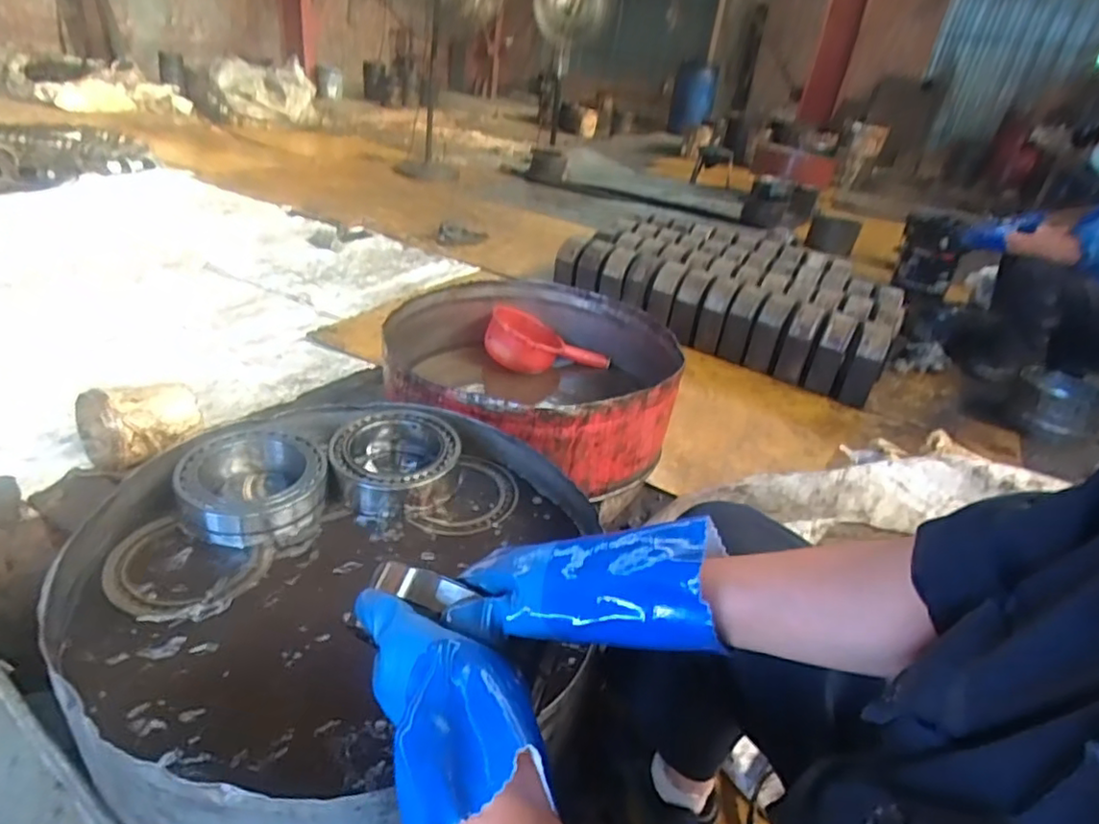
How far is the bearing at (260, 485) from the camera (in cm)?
79.0
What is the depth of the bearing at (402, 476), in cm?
85.5
